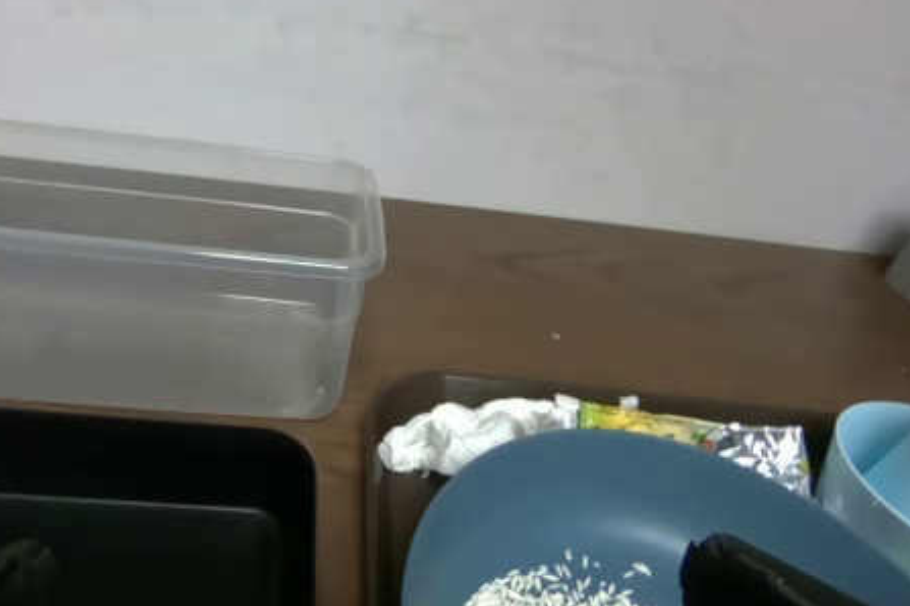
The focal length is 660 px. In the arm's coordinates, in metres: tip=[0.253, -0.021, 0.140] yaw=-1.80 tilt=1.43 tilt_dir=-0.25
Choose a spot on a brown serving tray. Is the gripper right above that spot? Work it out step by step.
Brown serving tray: at (397, 493)
Spot straight below the gripper: below the image
Gap right in the image ≈ 0.037 m
Gap up in the image ≈ 0.159 m
Image right, in the arm's axes = (cos(yaw), sin(yaw)) = (cos(-1.80), sin(-1.80)) = (-0.227, -0.974)
Image up, in the arm's axes = (-sin(yaw), cos(yaw)) = (0.974, -0.227)
Move = gap right * image right + gap up * image up = 0.037 * (-0.227, -0.974) + 0.159 * (0.974, -0.227) = (0.146, -0.072) m
Goal = tip + move = (0.253, -0.021) + (0.146, -0.072) = (0.399, -0.093) m
Length of the move = sqrt(0.146^2 + (-0.072)^2) = 0.163 m
Lined up (within 0.02 m)? 0.163 >= 0.02, so no
